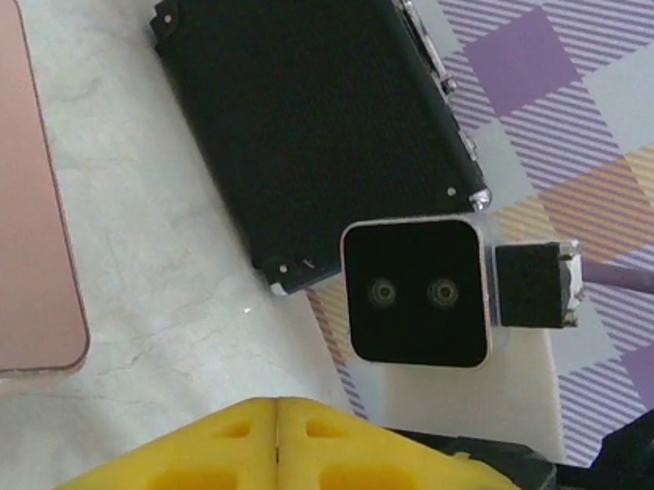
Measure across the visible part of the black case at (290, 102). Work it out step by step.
Actual span ≈ 21.6 cm
Edges: (200, 145), (421, 40)
Span in pixels = √((421 − 200)² + (145 − 40)²) = 245 px
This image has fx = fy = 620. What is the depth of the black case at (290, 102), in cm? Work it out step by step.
Depth = focal length × actual span / span in pixels = 620 × 21.6 / 245 = 54.7 cm
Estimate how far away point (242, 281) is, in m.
0.538
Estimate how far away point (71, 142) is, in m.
0.413
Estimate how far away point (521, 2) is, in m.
0.649
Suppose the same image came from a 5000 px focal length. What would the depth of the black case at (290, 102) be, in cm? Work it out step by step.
Depth = focal length × actual span / span in pixels = 5000 × 21.6 / 245 = 440.8 cm
